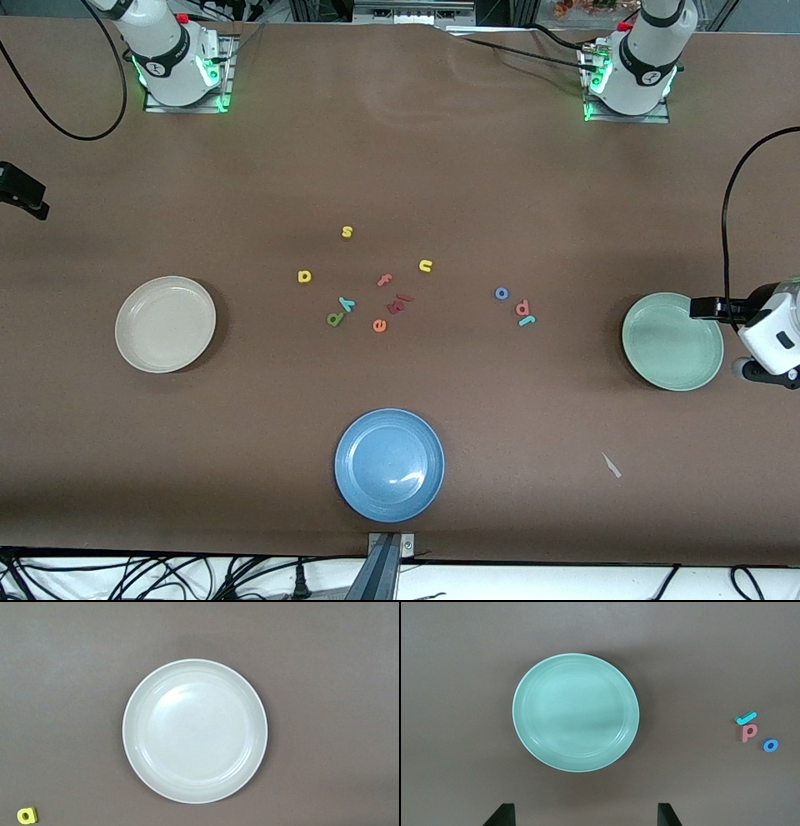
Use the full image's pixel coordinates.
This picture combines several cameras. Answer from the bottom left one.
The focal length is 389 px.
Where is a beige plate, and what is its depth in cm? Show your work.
Location: (194, 731)
Endpoints: (122, 731), (268, 731)
Apparent size = 268 - 122 = 146 px
True size ~ 20.1 cm
Depth = focal length * true size / apparent size = 389 * 20.1 / 146 = 53.6 cm
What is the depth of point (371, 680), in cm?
54.5
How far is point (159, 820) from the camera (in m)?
0.576
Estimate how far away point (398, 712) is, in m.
0.550
